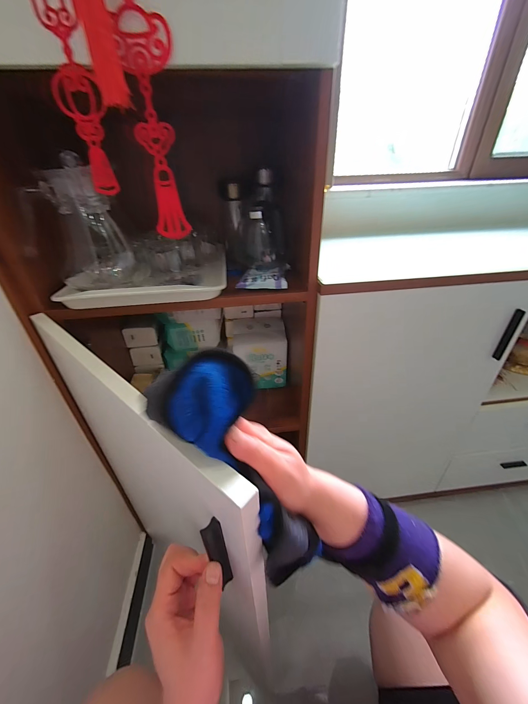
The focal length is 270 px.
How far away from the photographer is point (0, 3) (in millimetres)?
306

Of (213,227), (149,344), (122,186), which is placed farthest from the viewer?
(149,344)

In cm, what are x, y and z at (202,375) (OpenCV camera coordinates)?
(-4.6, 1.7, 20.3)

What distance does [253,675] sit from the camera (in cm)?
120.6

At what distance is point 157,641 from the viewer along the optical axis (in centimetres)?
22.9

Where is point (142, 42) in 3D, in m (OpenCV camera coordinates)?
(-0.135, -0.344, 0.306)

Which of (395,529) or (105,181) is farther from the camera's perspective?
(105,181)

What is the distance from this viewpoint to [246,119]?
58.0cm

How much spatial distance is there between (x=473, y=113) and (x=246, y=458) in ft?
4.537

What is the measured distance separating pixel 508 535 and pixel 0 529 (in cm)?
128.2

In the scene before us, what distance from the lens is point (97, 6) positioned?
26.1 centimetres

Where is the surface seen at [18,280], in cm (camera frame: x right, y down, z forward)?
(-39.4, -11.4, 44.1)

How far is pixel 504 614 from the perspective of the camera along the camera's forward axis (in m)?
0.249

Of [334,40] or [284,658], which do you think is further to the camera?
[284,658]

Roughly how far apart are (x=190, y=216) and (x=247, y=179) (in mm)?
172

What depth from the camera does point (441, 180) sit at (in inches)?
43.19

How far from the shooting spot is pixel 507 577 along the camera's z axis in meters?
0.850

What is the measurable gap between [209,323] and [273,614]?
1421 mm

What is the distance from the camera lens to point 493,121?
0.954 metres

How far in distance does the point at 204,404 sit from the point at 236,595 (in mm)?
1632

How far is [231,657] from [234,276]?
1.686 metres

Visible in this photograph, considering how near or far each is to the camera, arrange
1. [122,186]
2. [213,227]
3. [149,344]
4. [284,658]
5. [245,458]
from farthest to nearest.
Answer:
[284,658], [149,344], [213,227], [122,186], [245,458]

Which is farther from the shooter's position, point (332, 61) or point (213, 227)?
point (213, 227)
